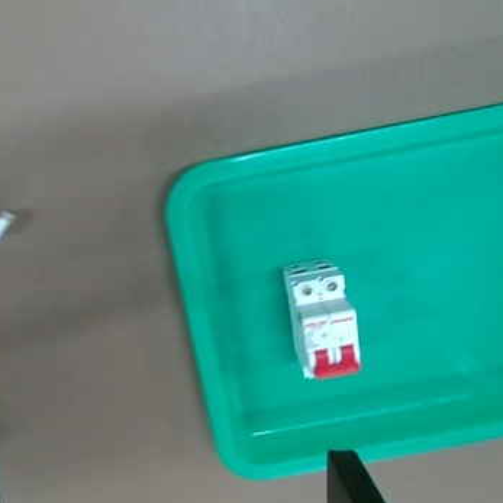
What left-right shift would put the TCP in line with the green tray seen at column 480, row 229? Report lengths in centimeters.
Right 23 centimeters
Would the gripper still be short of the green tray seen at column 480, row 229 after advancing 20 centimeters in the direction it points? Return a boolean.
True
